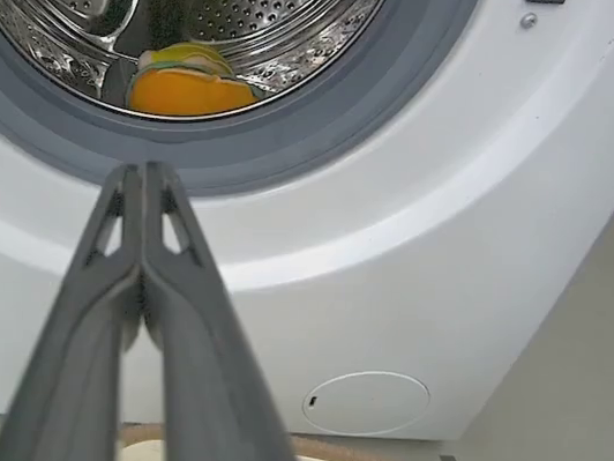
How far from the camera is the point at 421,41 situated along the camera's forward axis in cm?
35.0

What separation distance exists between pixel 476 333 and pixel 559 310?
0.383 m

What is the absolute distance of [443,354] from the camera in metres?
0.535

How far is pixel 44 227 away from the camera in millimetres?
404

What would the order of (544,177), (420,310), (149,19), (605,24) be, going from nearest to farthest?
(605,24) → (544,177) → (420,310) → (149,19)

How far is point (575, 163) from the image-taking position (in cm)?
40.7

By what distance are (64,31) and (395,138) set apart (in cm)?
47.7

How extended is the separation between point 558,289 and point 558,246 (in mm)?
48

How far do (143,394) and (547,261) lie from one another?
352 millimetres

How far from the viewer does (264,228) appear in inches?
17.12

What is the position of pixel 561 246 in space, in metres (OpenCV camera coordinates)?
(0.174, 0.009, 0.459)

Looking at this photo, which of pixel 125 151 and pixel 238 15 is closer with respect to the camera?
pixel 125 151

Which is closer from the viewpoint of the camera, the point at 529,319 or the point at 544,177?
the point at 544,177

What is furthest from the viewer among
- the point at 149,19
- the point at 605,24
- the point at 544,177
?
the point at 149,19

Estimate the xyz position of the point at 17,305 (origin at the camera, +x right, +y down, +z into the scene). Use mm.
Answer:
(-233, 66, 432)

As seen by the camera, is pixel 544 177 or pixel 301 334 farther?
pixel 301 334

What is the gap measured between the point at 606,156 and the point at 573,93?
0.184 ft

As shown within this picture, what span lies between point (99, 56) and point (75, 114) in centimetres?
31.0

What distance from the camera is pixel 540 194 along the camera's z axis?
1.381 ft

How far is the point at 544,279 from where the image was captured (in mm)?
482

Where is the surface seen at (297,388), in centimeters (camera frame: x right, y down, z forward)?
(-1.3, 14.3, 55.1)

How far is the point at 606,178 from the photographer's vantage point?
1.375 feet

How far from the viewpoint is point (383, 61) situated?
36.6 cm
